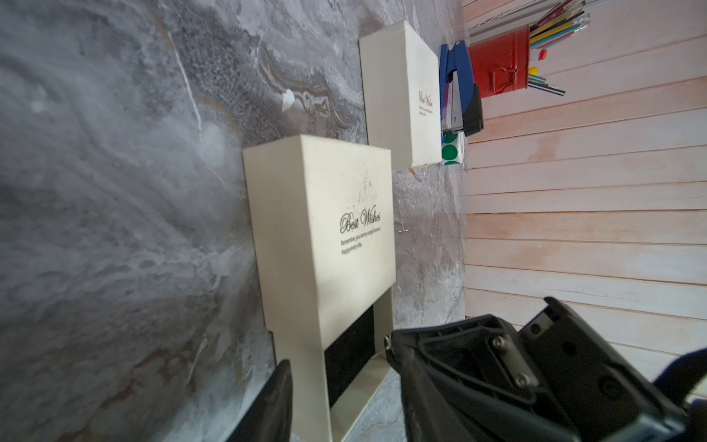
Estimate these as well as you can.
L/R of the cream cardboard drawer box at (320, 183) w.r.t. gripper: Left
the cream cardboard drawer box at (320, 183) above/below tool axis (wrist cam): 0.059 meters up
the cream cardboard drawer box at (320, 183) depth: 0.094 meters
